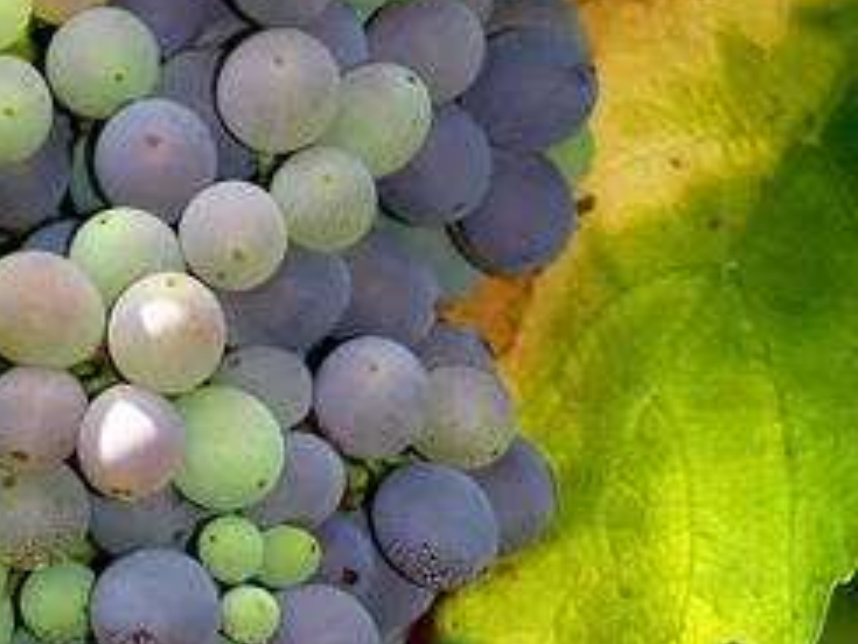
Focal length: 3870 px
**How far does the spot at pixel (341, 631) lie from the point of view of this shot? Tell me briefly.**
16.0 inches from the camera.

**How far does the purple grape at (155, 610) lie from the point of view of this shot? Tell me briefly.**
15.5 inches from the camera.

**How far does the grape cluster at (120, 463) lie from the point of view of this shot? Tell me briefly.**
15.4 inches from the camera.

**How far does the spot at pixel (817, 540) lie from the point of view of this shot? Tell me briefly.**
18.8 inches from the camera.

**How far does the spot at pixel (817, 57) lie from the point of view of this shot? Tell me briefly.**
19.7 inches from the camera.

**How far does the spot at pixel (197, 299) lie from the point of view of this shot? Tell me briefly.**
15.5 inches from the camera.

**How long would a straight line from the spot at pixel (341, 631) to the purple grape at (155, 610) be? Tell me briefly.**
Around 0.9 inches, point to point.

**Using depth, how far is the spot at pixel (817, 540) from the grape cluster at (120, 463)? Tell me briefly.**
Around 4.8 inches, point to point.

